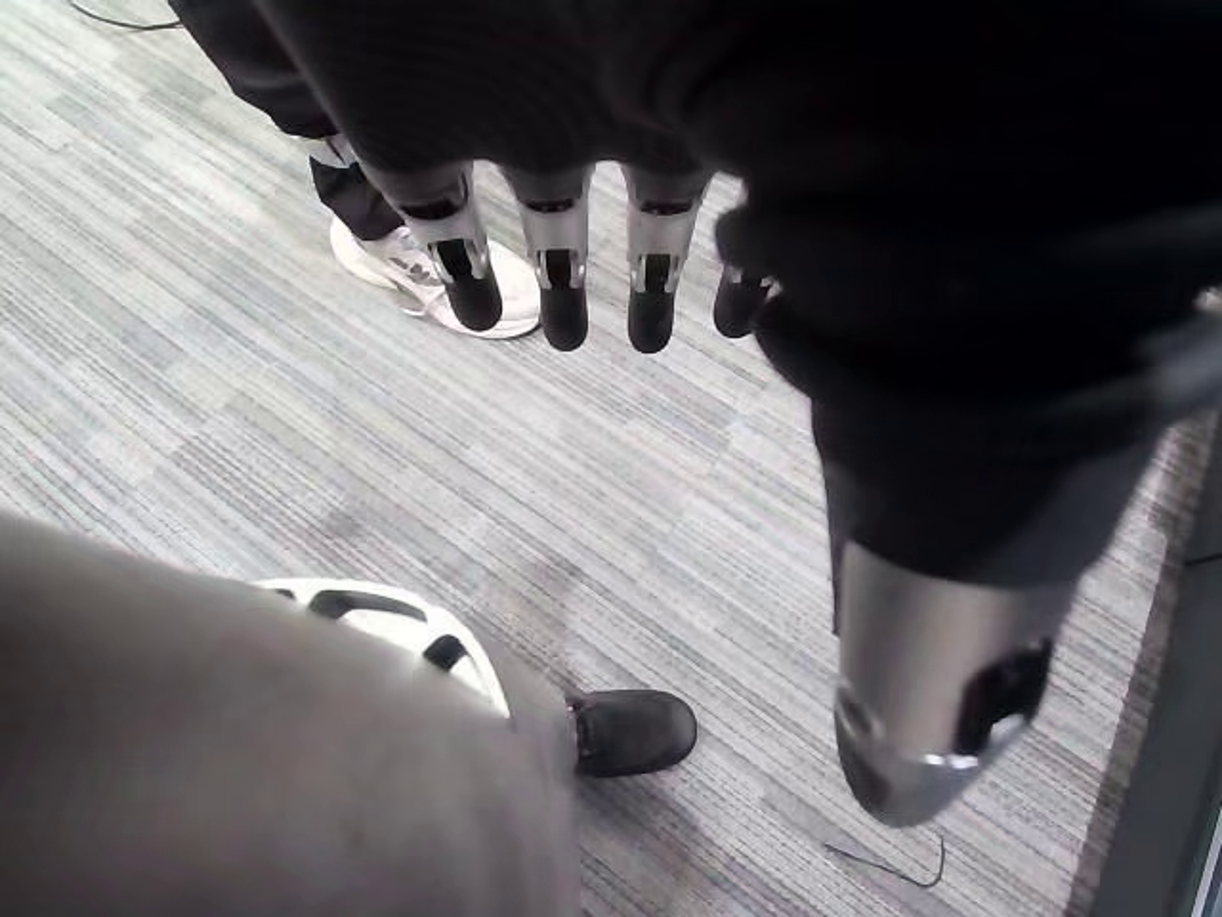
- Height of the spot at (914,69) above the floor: 55.6cm
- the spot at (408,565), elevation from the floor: 0.0cm
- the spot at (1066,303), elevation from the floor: 54.5cm
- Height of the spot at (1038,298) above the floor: 54.5cm
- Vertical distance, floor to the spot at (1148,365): 54.2cm
